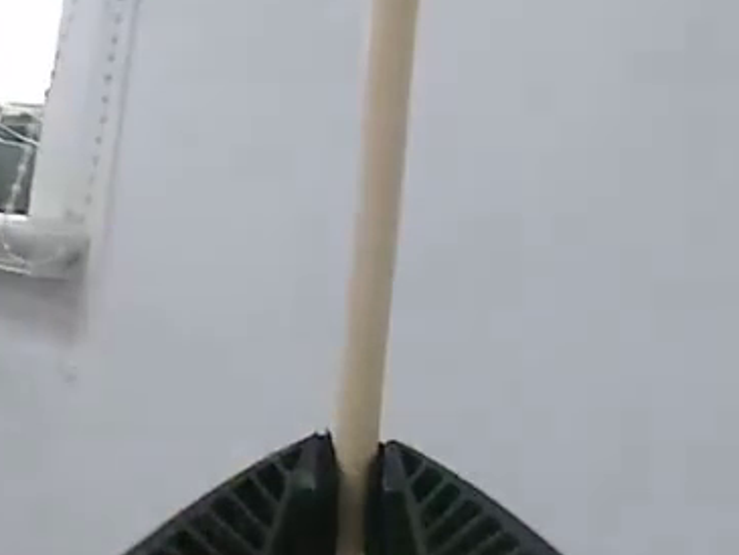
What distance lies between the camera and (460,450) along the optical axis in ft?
1.39

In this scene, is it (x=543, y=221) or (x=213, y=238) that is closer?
(x=543, y=221)

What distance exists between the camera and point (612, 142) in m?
0.39

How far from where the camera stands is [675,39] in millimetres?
376

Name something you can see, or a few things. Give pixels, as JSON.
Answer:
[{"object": "chopstick", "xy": [383, 156]}]

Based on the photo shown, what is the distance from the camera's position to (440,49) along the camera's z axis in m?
0.43

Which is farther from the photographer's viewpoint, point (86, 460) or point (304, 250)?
point (86, 460)

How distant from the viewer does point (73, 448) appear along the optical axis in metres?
0.55

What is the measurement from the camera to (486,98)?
16.45 inches

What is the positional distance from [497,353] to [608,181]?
9.2 centimetres

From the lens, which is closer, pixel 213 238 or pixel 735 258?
pixel 735 258

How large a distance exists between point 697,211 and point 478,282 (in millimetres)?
102

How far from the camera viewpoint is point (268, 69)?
1.579ft

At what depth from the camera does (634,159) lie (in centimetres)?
38.3

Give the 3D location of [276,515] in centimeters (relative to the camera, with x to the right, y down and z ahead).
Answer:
(-1.1, 2.8, 10.7)

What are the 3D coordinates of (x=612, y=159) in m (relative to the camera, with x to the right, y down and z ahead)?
(0.104, -0.051, 0.388)

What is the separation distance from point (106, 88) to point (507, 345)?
0.29 meters

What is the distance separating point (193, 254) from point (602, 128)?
232 mm
